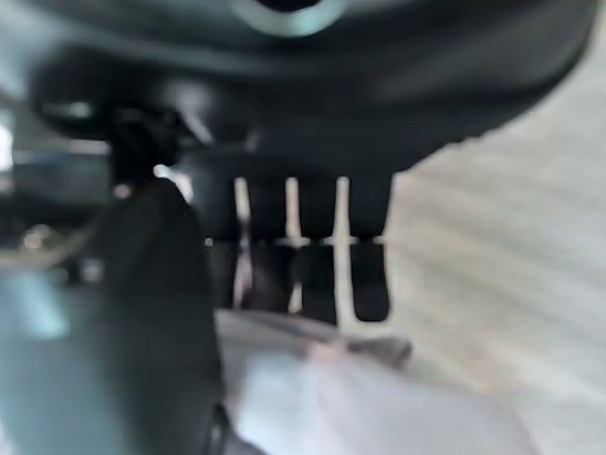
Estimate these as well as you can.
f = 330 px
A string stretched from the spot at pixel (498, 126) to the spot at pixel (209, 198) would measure 77 millimetres.
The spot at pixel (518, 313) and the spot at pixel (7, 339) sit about 638 millimetres from each other.
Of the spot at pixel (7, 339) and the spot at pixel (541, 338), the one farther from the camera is the spot at pixel (541, 338).
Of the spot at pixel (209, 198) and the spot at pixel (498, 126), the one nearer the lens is the spot at pixel (498, 126).
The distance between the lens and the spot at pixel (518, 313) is 531 millimetres.
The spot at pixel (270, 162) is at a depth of 76 millimetres.
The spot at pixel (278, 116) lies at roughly 63 millimetres from the camera.
